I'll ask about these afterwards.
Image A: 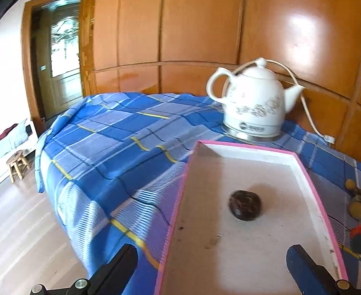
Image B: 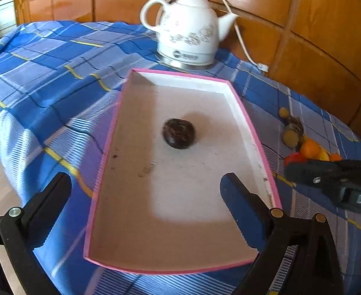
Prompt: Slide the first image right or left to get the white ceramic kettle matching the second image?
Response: left

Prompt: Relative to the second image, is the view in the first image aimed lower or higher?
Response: higher

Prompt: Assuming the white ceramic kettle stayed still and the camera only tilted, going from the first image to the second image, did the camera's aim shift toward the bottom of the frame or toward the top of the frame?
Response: toward the bottom of the frame

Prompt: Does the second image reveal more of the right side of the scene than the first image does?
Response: yes

